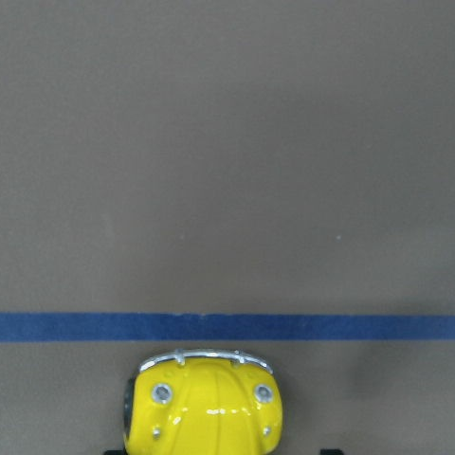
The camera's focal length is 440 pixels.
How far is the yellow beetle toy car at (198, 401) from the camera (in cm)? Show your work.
True span ~ 5.0 cm
Opposite edges: (124, 401), (281, 401)
Span in the image = 281 - 124 = 157 px
Depth = focal length * true span / span in the image = 440 * 5.0 / 157 = 14.0 cm
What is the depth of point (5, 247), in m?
0.129
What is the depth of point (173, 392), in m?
0.136
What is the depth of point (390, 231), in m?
0.153
